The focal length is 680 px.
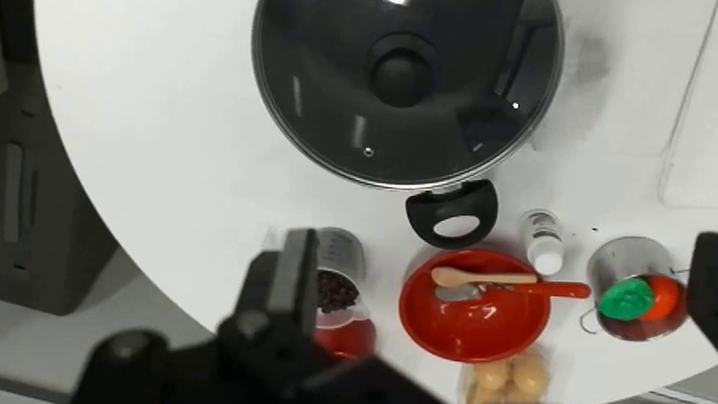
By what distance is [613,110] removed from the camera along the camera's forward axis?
2.168 ft

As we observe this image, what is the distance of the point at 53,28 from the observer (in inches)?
26.56

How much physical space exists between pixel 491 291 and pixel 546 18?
14.54 inches

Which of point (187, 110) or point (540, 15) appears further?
point (187, 110)

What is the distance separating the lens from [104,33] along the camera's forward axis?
2.208 ft

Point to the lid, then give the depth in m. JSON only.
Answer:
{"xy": [335, 83], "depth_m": 0.554}

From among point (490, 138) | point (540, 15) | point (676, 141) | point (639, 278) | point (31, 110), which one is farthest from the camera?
point (31, 110)

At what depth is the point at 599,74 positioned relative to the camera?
0.641 metres

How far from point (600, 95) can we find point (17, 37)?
0.717 metres

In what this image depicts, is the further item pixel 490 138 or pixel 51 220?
pixel 51 220

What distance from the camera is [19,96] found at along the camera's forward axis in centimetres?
92.8

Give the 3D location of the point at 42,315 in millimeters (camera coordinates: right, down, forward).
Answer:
(-573, 204, 1258)

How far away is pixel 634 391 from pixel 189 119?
639mm

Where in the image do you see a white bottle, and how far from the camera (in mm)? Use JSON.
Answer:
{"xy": [542, 232], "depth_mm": 715}

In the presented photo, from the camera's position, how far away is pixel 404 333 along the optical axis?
2.790 ft

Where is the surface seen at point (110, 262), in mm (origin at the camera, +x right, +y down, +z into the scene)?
(-488, 117, 1357)

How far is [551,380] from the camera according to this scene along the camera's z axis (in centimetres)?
84.9

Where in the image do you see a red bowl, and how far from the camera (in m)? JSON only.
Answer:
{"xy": [474, 325], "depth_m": 0.807}

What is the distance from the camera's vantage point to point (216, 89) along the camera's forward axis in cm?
69.4

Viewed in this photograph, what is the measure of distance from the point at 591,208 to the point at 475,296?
0.525 feet

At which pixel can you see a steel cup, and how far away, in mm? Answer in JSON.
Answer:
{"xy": [618, 260], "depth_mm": 733}
